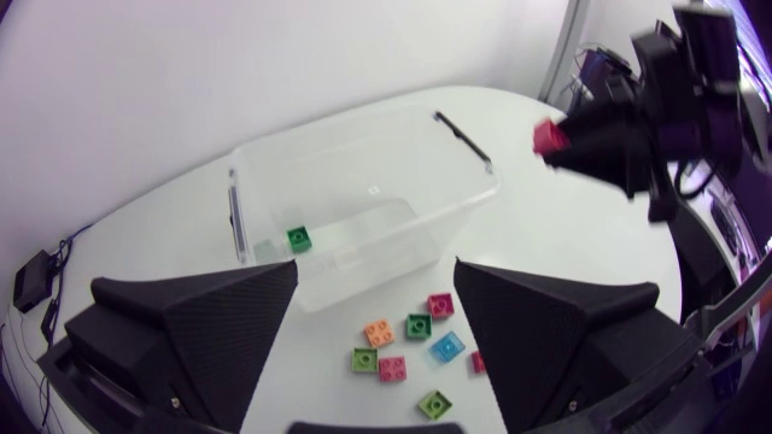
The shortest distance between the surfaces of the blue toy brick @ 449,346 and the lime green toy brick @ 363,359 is 7 centimeters.
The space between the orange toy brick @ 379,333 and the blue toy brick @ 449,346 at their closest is 5 centimeters.
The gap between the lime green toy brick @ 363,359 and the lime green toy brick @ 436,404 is 7 centimeters.
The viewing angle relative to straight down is 36 degrees.
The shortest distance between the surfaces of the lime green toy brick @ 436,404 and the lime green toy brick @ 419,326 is 7 centimeters.
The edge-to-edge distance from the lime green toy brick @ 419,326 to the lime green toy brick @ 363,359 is 4 centimeters.
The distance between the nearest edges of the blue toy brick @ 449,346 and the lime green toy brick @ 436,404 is 4 centimeters.
